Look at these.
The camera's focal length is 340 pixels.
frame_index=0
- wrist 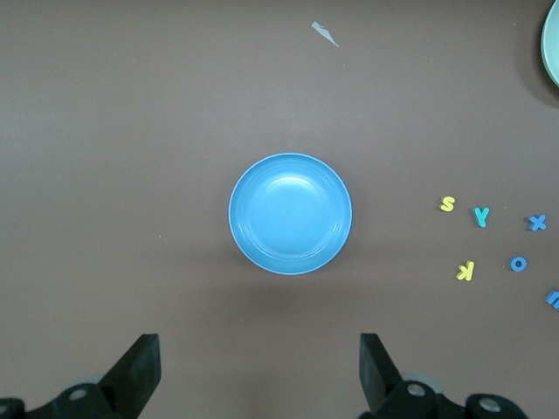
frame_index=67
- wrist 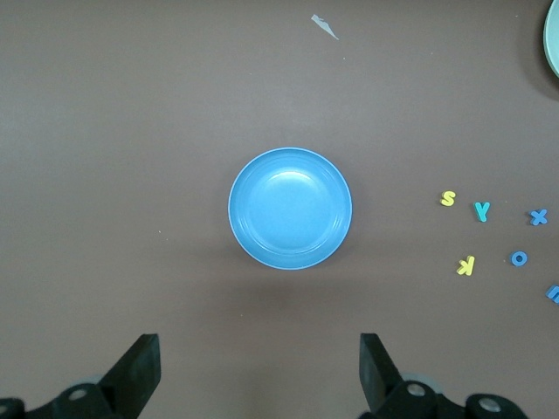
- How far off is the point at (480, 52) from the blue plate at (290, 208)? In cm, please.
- about 39 cm
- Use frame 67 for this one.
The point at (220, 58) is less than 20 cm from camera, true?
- nope
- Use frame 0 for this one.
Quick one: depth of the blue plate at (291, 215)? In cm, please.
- about 56 cm
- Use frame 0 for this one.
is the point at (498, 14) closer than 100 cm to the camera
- yep
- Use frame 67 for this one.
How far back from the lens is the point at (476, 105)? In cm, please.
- about 54 cm
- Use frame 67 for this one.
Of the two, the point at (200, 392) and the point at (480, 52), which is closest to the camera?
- the point at (480, 52)
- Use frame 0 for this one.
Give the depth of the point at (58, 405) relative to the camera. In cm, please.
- about 10 cm
